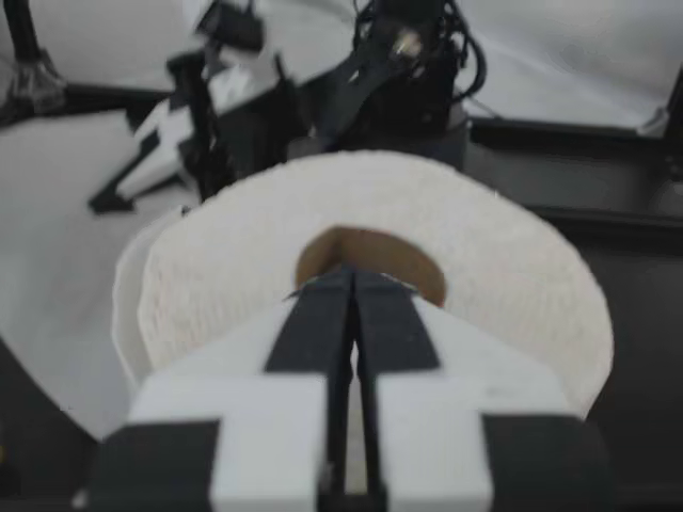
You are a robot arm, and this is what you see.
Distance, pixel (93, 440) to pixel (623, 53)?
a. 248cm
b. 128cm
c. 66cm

c.

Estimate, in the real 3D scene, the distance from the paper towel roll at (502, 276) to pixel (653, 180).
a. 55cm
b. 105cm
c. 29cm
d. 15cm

a.

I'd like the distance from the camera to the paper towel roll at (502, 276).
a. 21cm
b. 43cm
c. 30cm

a.

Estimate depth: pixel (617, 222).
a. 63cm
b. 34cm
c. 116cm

a.

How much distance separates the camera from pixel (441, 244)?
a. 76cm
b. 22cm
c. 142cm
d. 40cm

b.

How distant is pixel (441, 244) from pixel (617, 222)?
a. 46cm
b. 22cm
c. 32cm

a.

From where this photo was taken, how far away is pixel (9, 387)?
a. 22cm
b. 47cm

b.

